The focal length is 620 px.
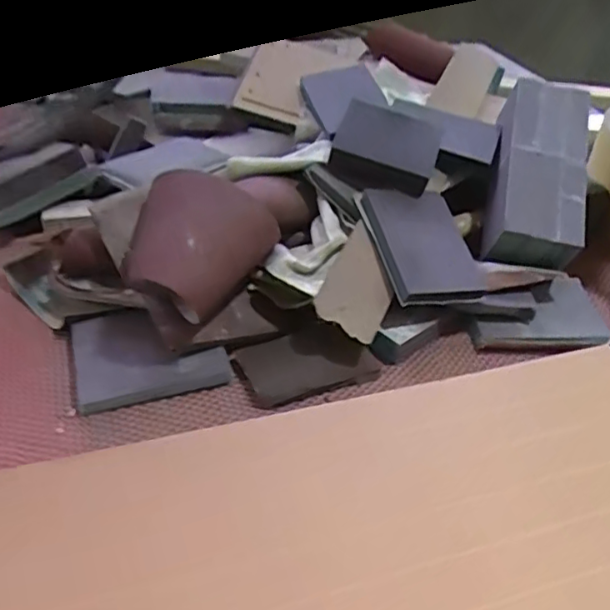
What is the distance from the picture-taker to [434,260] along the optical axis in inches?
21.64

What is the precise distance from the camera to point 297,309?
537mm

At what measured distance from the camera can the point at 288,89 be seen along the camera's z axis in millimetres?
807

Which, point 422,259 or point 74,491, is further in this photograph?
point 422,259

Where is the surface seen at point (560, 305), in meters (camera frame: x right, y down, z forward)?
(0.239, 0.000, 0.578)

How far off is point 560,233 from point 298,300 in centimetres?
24.8

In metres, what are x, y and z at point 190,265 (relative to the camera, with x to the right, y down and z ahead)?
(-0.112, -0.039, 0.604)

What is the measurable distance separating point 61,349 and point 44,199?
155 millimetres

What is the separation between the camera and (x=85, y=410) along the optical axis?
474 mm

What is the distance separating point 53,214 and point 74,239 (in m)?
0.083

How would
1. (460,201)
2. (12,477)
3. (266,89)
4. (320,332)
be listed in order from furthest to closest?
(266,89) → (460,201) → (320,332) → (12,477)

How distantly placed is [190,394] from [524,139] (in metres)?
0.397

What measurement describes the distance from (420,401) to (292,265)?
0.156 meters

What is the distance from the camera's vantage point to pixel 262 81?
710mm

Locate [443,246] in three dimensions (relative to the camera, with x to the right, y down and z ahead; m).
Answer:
(0.126, -0.054, 0.562)

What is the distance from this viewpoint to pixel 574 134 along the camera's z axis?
0.602 metres

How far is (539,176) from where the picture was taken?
0.587 meters

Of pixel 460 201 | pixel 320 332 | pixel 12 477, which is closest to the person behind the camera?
pixel 12 477

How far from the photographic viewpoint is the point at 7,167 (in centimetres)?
59.1

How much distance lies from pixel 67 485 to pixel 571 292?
0.469 meters

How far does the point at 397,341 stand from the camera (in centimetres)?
52.1

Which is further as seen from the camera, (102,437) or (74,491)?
(102,437)

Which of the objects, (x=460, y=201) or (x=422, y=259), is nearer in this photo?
(x=422, y=259)
